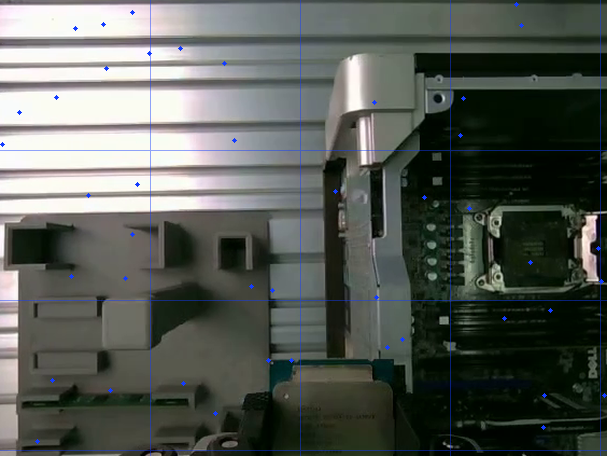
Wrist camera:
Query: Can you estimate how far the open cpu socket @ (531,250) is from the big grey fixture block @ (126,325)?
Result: 32.3 centimeters.
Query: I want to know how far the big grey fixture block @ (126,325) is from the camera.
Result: 23.3 centimeters.
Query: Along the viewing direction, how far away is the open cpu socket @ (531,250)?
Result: 36.4 centimeters.
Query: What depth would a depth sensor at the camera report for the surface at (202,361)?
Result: 36.9 centimeters.
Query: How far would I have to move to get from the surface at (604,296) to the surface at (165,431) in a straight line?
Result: 39.4 centimeters.
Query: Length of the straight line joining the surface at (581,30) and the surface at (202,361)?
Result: 46.1 centimeters.
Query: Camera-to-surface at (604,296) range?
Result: 36.4 centimeters.
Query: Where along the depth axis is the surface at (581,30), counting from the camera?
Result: 40.0 centimeters.
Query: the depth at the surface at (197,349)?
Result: 37.0 centimeters.
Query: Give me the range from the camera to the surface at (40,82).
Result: 39.1 centimeters.
